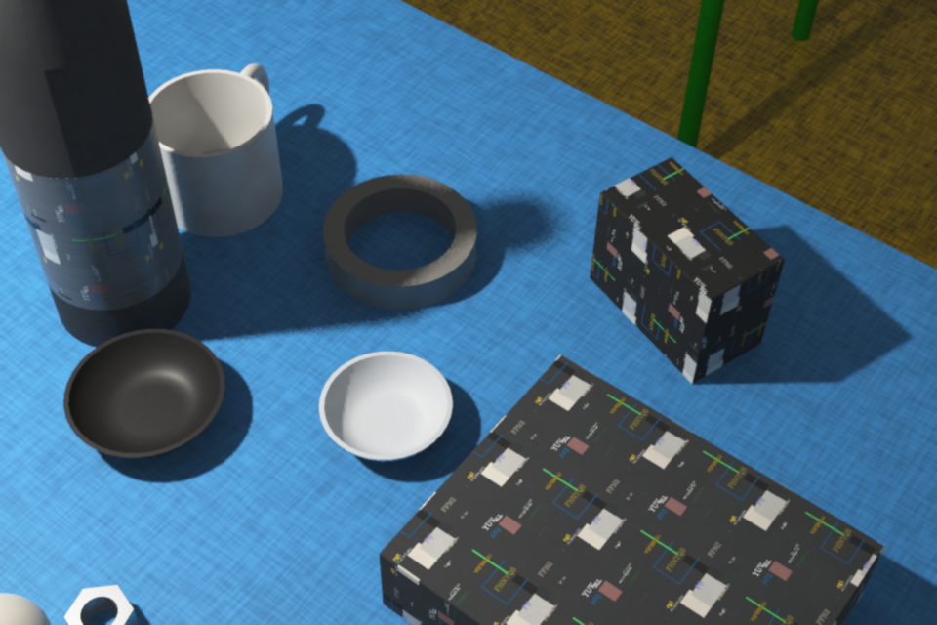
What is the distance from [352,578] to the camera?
2.542 feet

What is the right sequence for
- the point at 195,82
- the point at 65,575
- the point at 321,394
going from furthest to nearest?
the point at 195,82 → the point at 321,394 → the point at 65,575

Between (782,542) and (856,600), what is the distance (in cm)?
6.4

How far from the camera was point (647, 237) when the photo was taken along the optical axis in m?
0.833

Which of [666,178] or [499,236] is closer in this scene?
[666,178]

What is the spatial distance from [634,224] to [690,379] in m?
0.107

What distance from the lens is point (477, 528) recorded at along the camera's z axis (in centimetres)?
73.0

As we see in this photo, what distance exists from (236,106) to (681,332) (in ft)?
1.163

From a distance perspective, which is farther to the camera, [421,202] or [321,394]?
[421,202]

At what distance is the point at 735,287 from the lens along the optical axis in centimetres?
80.9

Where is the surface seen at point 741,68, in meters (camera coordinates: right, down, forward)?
(0.410, -0.366, 2.041)

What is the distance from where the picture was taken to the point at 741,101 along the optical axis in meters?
1.994

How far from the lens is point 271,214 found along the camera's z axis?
957 millimetres

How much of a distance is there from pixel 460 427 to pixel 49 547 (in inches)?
9.95

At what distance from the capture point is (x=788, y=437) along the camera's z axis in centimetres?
84.1

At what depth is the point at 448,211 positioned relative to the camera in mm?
932

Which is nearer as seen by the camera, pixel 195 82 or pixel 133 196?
pixel 133 196

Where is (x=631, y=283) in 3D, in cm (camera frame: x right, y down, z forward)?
(10.5, -1.9, 87.5)

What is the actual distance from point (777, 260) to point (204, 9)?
1.755ft

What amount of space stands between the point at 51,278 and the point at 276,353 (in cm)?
14.7

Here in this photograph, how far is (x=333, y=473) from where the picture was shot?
32.29 inches

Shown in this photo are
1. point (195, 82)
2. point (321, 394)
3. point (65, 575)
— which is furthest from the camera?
point (195, 82)

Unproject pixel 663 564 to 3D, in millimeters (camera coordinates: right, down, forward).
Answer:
(103, 133, 717)
